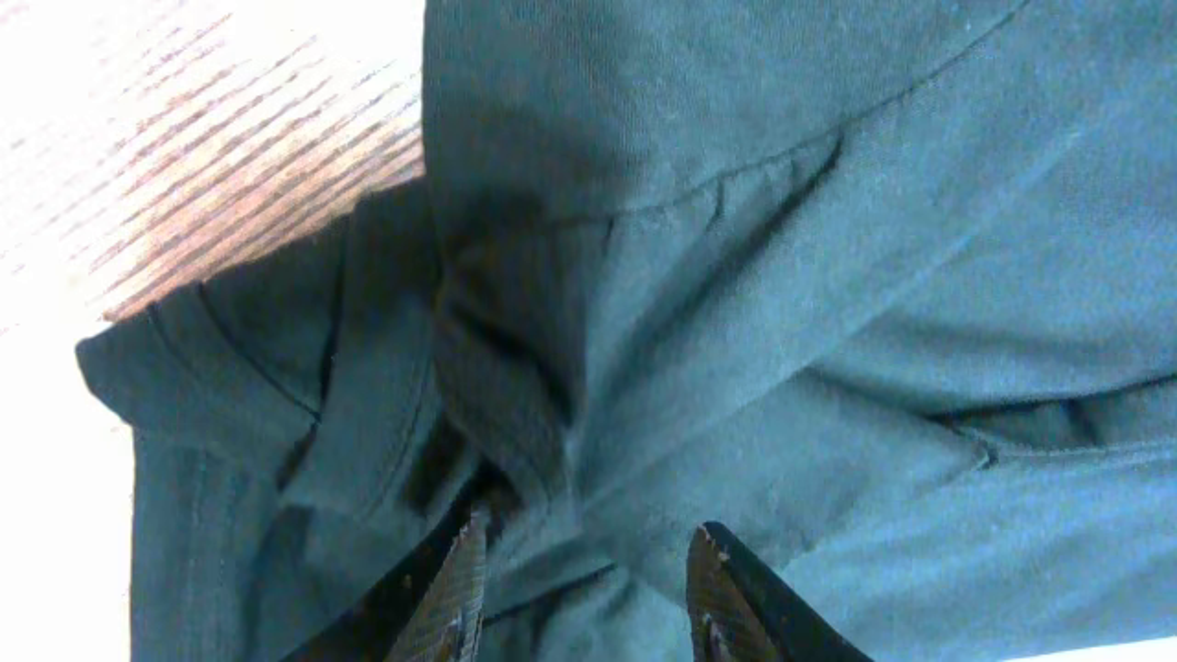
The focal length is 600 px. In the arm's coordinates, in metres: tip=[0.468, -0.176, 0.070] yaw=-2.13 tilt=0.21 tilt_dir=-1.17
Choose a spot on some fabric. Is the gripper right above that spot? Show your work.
Fabric: at (754, 293)
Spot straight below the gripper: (560, 407)
Error right in the image ≈ 0.047 m
Error up in the image ≈ 0.028 m
Image right, in the arm's axes = (cos(yaw), sin(yaw)) = (cos(-2.13), sin(-2.13)) = (-0.531, -0.848)
Image up, in the arm's axes = (-sin(yaw), cos(yaw)) = (0.848, -0.531)
Move = error right × image right + error up × image up = 0.047 × (-0.531, -0.848) + 0.028 × (0.848, -0.531) = (-0.001, -0.055) m
Target = tip + move = (0.468, -0.176) + (-0.001, -0.055) = (0.467, -0.231) m
Length of the move = √((-0.001)² + (-0.055)²) = 0.055 m
Lined up (within 0.02 m)? 0.055 ≥ 0.02, so no
